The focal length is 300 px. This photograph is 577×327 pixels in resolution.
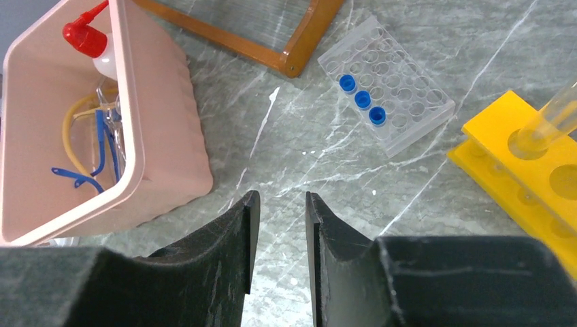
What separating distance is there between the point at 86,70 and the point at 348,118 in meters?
0.41

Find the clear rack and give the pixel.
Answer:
(416, 88)

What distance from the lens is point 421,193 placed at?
0.29 m

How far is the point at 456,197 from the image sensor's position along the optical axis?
0.28m

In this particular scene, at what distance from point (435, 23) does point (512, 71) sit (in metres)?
0.09

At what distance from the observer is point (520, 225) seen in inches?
9.95

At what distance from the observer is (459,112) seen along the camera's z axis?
29.5 cm

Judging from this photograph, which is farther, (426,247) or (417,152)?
(417,152)

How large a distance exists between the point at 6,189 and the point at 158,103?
0.657ft

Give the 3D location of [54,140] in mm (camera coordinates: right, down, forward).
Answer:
(-330, -30, 402)

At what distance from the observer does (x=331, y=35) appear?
1.220 feet

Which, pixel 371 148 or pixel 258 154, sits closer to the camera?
pixel 371 148

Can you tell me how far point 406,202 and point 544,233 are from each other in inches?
4.31

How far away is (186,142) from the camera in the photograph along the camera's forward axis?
0.36 metres

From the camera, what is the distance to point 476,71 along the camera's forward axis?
29.6cm

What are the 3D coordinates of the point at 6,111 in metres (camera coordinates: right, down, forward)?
(-0.361, -0.064, 0.367)

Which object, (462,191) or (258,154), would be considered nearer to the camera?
(462,191)

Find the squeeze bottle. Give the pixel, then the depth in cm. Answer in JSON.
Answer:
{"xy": [85, 37], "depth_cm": 34.1}

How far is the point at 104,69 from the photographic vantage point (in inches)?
14.84
